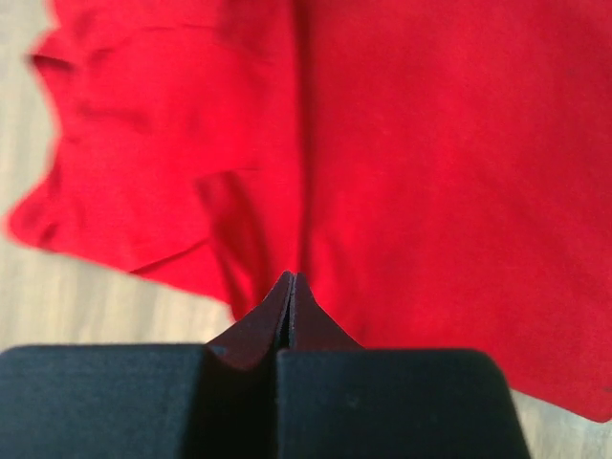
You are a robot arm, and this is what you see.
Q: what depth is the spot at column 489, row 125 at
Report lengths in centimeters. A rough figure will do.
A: 18 cm or so.
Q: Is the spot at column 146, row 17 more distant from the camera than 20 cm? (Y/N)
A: Y.
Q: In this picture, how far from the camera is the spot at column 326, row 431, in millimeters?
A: The depth is 29 mm.
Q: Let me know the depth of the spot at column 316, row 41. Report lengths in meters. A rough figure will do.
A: The depth is 0.20 m.
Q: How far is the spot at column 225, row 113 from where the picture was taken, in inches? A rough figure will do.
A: 10 in or so.
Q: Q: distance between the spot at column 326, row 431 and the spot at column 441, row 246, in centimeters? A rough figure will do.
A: That's roughly 17 cm.
